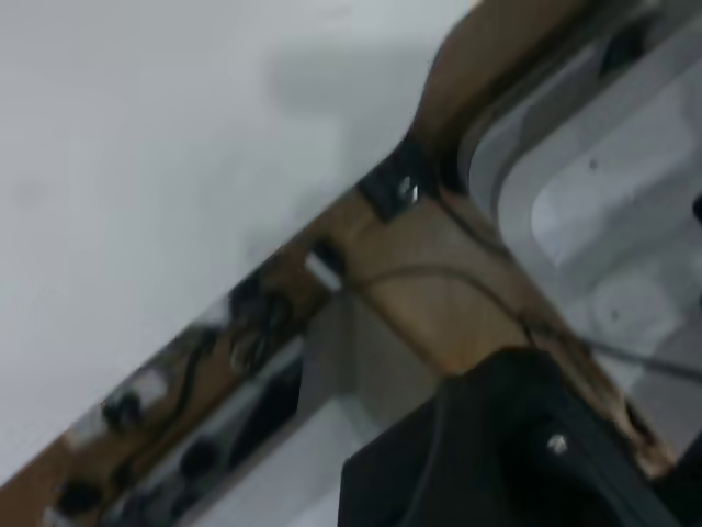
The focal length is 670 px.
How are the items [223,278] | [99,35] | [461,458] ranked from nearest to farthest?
[461,458]
[99,35]
[223,278]

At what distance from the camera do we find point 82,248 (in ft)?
1.135

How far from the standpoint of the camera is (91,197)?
33.7 cm

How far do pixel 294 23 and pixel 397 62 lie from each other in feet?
0.167

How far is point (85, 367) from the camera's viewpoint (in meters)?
0.369

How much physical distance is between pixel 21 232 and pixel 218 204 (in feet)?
0.328

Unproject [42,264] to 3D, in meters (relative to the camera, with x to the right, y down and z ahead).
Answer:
(-0.162, -0.004, 0.348)

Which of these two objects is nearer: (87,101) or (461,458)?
(461,458)

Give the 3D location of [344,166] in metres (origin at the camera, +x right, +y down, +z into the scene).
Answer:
(-0.007, -0.053, 0.336)

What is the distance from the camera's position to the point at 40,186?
334mm

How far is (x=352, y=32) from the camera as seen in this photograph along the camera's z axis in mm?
314

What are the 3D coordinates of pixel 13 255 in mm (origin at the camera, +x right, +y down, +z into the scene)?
(-175, -8, 346)

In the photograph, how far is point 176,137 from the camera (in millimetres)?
328

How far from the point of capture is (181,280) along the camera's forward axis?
354 millimetres

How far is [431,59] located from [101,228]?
18.4 cm

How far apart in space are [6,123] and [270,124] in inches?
4.91

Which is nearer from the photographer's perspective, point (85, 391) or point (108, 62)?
point (108, 62)

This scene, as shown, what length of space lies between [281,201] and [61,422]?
179 millimetres

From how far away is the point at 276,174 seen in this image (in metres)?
0.336

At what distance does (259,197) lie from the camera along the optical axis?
0.340 m

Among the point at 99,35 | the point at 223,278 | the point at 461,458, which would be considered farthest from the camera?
the point at 223,278

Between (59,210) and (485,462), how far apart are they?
0.300 metres
